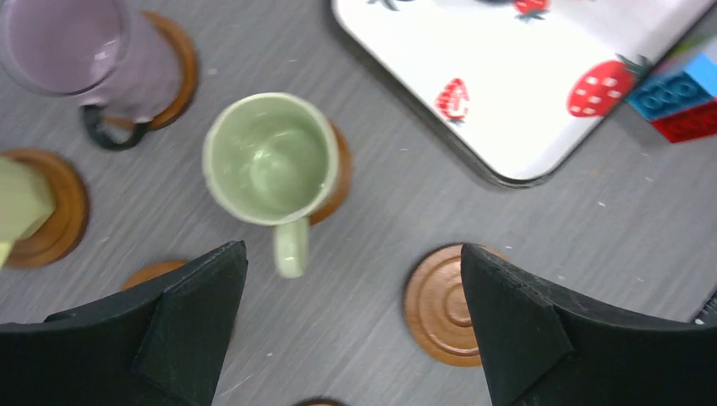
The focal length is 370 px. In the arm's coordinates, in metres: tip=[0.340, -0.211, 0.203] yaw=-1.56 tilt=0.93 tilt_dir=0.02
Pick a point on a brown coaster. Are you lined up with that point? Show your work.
Brown coaster: at (436, 308)
Spot straight below the gripper: (359, 236)
Gap right in the image ≈ 0.068 m
Gap up in the image ≈ -0.064 m
Image right, in the arm's axes = (cos(yaw), sin(yaw)) = (cos(-1.56), sin(-1.56)) = (0.011, -1.000)
Image up, in the arm's axes = (-sin(yaw), cos(yaw)) = (1.000, 0.011)
Move = gap right · image right + gap up · image up = 0.068 · (0.011, -1.000) + (-0.064) · (1.000, 0.011) = (-0.063, -0.069) m
Goal = tip + move = (0.340, -0.211) + (-0.063, -0.069) = (0.277, -0.280) m
Distance to move = √((-0.063)² + (-0.069)²) = 0.093 m
Lined up (within 0.02 m)? 0.093 ≥ 0.02, so no
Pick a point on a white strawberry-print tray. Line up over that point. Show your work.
White strawberry-print tray: at (518, 68)
Spot straight below the gripper: (359, 236)
Gap right in the image ≈ 0.147 m
Gap up in the image ≈ 0.154 m
Image right, in the arm's axes = (cos(yaw), sin(yaw)) = (cos(-1.56), sin(-1.56)) = (0.011, -1.000)
Image up, in the arm's axes = (-sin(yaw), cos(yaw)) = (1.000, 0.011)
Move = gap right · image right + gap up · image up = 0.147 · (0.011, -1.000) + 0.154 · (1.000, 0.011) = (0.156, -0.145) m
Goal = tip + move = (0.340, -0.211) + (0.156, -0.145) = (0.496, -0.356) m
Distance to move = √(0.156² + (-0.145)²) = 0.213 m
Lined up to begin with (within 0.02 m)? 0.213 ≥ 0.02, so no
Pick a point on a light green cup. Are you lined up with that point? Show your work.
Light green cup: at (270, 161)
Spot straight below the gripper: (359, 236)
Gap right in the image ≈ -0.080 m
Gap up in the image ≈ 0.068 m
Image right, in the arm's axes = (cos(yaw), sin(yaw)) = (cos(-1.56), sin(-1.56)) = (0.011, -1.000)
Image up, in the arm's axes = (-sin(yaw), cos(yaw)) = (1.000, 0.011)
Move = gap right · image right + gap up · image up = -0.080 · (0.011, -1.000) + 0.068 · (1.000, 0.011) = (0.067, 0.081) m
Goal = tip + move = (0.340, -0.211) + (0.067, 0.081) = (0.407, -0.130) m
Distance to move = √(0.067² + 0.081²) = 0.105 m
Lined up (within 0.02 m)? 0.105 ≥ 0.02, so no
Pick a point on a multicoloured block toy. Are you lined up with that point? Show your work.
Multicoloured block toy: at (673, 99)
Spot straight below the gripper: (359, 236)
Gap right in the image ≈ 0.261 m
Gap up in the image ≈ 0.114 m
Image right, in the arm's axes = (cos(yaw), sin(yaw)) = (cos(-1.56), sin(-1.56)) = (0.011, -1.000)
Image up, in the arm's axes = (-sin(yaw), cos(yaw)) = (1.000, 0.011)
Move = gap right · image right + gap up · image up = 0.261 · (0.011, -1.000) + 0.114 · (1.000, 0.011) = (0.117, -0.260) m
Goal = tip + move = (0.340, -0.211) + (0.117, -0.260) = (0.457, -0.471) m
Distance to move = √(0.117² + (-0.260)²) = 0.285 m
Lined up (within 0.02 m)? 0.285 ≥ 0.02, so no
